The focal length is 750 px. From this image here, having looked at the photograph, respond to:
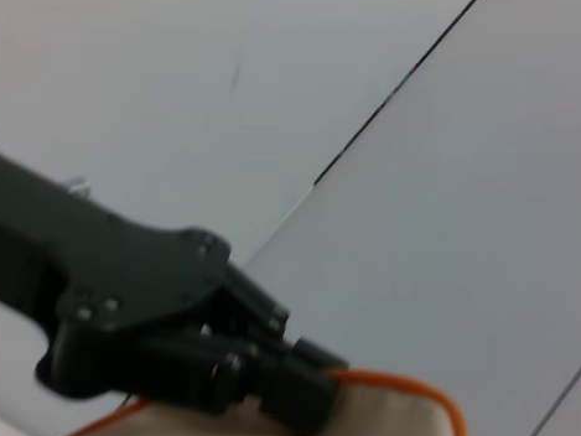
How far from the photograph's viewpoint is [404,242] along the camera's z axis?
28.81 inches

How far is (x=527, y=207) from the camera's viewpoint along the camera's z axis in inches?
26.71

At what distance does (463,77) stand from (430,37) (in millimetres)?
111

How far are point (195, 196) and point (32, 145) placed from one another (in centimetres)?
17.6

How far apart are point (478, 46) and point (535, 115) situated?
0.384ft

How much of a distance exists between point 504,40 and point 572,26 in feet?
0.219

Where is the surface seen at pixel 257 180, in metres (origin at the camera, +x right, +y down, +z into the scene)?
(-0.038, -0.043, 0.844)

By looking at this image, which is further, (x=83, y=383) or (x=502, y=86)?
(x=502, y=86)

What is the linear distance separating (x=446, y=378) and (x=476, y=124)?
0.866ft

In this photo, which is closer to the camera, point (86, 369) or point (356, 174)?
point (86, 369)

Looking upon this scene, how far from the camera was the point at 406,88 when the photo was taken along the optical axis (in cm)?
81.8

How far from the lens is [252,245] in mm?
864

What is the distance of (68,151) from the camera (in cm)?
74.0

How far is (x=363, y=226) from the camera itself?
0.768 meters

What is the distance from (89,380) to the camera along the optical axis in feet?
0.712

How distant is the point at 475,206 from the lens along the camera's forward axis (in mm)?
709

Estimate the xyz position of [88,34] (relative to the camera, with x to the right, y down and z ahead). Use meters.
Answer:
(-0.191, -0.173, 0.718)

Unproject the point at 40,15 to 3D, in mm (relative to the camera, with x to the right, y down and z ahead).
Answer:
(-228, -184, 694)

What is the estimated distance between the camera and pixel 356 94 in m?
0.867

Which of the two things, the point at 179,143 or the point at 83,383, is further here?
the point at 179,143

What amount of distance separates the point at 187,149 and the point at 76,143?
115 millimetres
